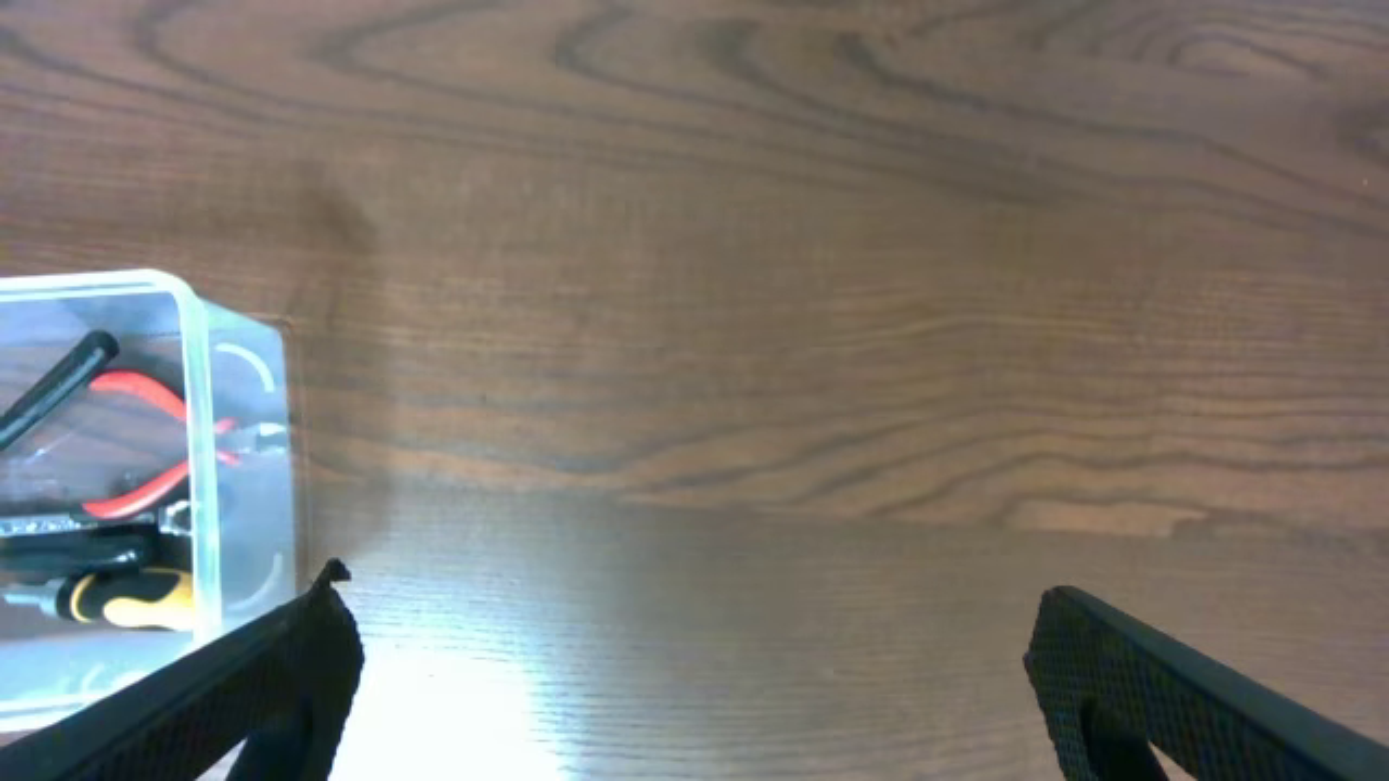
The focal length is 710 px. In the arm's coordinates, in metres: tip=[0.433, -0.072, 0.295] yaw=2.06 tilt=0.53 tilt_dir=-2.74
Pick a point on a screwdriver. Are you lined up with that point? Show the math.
Screwdriver: pixel (137, 597)
Spot straight below the gripper: (660, 504)
Gap right in the image ≈ -0.263 m
Gap up in the image ≈ -0.047 m
Image right, in the arm's axes = (cos(yaw), sin(yaw)) = (cos(2.06), sin(2.06)) = (-0.470, 0.883)
Image up, in the arm's axes = (-sin(yaw), cos(yaw)) = (-0.883, -0.470)
Move = gap right × image right + gap up × image up = -0.263 × (-0.470, 0.883) + (-0.047) × (-0.883, -0.470) = (0.165, -0.210) m
Goal = tip + move = (0.433, -0.072) + (0.165, -0.210) = (0.598, -0.282) m
Distance to move = √(0.165² + (-0.210)²) = 0.267 m
Lined up (within 0.02 m)? 0.267 ≥ 0.02, so no
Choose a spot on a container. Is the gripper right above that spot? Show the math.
Container: pixel (103, 443)
Spot straight below the gripper: (660, 504)
Gap right in the image ≈ -0.311 m
Gap up in the image ≈ 0.031 m
Image right, in the arm's axes = (cos(yaw), sin(yaw)) = (cos(2.06), sin(2.06)) = (-0.470, 0.883)
Image up, in the arm's axes = (-sin(yaw), cos(yaw)) = (-0.883, -0.470)
Move = gap right × image right + gap up × image up = -0.311 × (-0.470, 0.883) + 0.031 × (-0.883, -0.470) = (0.119, -0.289) m
Goal = tip + move = (0.433, -0.072) + (0.119, -0.289) = (0.552, -0.361) m
Distance to move = √(0.119² + (-0.289)²) = 0.313 m
Lined up (within 0.02 m)? 0.313 ≥ 0.02, so no
